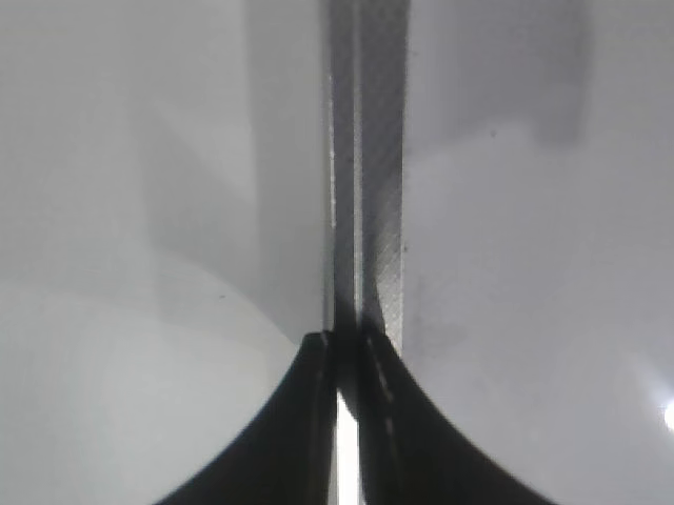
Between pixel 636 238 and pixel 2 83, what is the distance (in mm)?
158

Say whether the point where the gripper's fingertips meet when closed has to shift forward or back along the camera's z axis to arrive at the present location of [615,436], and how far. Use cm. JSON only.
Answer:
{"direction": "forward", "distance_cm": 2.9}

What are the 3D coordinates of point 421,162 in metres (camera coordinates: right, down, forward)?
(0.020, -0.018, 0.125)

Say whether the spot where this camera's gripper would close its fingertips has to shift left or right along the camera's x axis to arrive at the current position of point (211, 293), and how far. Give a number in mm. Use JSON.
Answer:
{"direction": "left", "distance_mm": 35}

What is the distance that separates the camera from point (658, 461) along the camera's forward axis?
15.2 cm

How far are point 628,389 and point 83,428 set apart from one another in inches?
5.94

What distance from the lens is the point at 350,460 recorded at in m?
0.142

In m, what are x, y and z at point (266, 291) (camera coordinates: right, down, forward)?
(-0.018, 0.015, 0.135)

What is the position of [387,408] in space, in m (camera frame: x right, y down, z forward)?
(0.008, 0.028, 0.085)

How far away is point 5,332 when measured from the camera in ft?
0.445

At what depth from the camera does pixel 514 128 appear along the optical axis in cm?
12.3

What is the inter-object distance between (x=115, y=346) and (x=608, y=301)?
131 millimetres

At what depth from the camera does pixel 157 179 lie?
0.125m

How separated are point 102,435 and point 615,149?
0.504 feet

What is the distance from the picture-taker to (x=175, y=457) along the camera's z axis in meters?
0.148

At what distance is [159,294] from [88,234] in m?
0.022

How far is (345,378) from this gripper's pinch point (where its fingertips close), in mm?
8

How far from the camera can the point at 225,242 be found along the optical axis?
0.131 m

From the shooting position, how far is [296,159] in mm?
127

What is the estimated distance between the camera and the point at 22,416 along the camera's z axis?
5.59 inches

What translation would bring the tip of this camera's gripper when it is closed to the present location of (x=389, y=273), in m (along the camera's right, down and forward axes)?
(0.011, -0.026, 0.011)

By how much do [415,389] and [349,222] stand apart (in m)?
0.049
